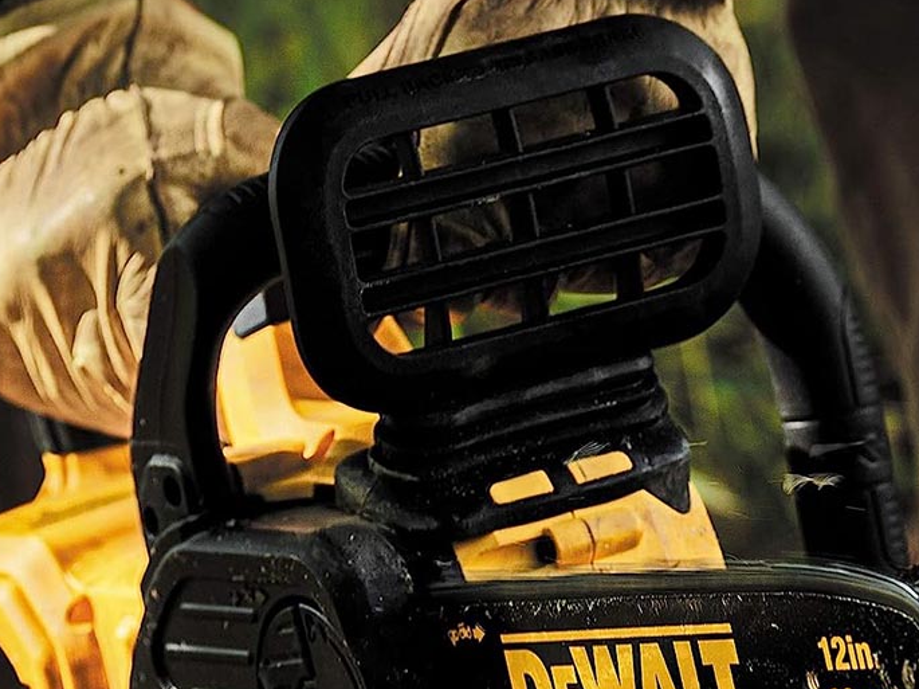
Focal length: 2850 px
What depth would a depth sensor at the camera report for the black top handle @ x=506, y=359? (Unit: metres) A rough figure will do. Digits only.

0.95

